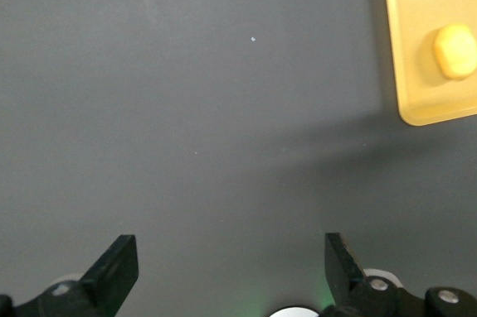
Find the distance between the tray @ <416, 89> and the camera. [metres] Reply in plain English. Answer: The tray @ <416, 89> lies at roughly 0.565 m from the camera.
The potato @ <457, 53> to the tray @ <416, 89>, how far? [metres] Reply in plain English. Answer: In the real scene, the potato @ <457, 53> and the tray @ <416, 89> are separated by 0.090 m, point to point.
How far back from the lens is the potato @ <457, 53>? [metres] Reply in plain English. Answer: The potato @ <457, 53> appears at a camera distance of 0.494 m.
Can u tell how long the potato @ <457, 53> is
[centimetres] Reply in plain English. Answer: The estimated length of the potato @ <457, 53> is 8.4 cm.
